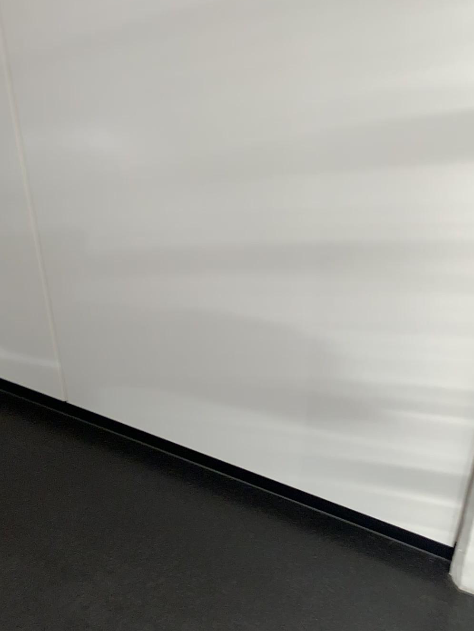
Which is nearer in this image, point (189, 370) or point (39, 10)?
point (39, 10)

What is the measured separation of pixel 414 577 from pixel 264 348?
64cm

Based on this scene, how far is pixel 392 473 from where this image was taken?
5.56ft

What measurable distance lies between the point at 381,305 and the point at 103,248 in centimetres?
68

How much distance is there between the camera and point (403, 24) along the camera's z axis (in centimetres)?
123

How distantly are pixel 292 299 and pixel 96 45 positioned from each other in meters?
0.63

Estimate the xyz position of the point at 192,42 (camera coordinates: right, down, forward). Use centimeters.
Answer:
(-8, -50, 141)

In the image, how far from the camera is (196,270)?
1.68 metres

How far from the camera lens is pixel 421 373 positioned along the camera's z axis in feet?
5.01

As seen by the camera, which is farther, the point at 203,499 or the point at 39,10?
the point at 203,499

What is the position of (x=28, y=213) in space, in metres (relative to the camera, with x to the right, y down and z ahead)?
(-0.50, -0.25, 1.84)

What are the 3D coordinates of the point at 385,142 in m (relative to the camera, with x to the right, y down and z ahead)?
(0.26, -0.30, 1.33)

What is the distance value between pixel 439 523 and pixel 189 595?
59 cm

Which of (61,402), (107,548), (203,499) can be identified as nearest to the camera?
(107,548)

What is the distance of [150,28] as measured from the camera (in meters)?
1.44

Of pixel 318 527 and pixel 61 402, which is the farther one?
pixel 61 402

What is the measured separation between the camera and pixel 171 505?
1.91 meters

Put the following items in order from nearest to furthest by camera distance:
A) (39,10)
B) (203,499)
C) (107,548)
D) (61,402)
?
1. (39,10)
2. (107,548)
3. (203,499)
4. (61,402)

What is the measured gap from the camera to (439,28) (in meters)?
1.21

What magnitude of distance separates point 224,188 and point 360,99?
0.34 meters

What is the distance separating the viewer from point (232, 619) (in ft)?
5.32

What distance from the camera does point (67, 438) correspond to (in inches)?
84.2

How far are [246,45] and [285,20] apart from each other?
9 centimetres
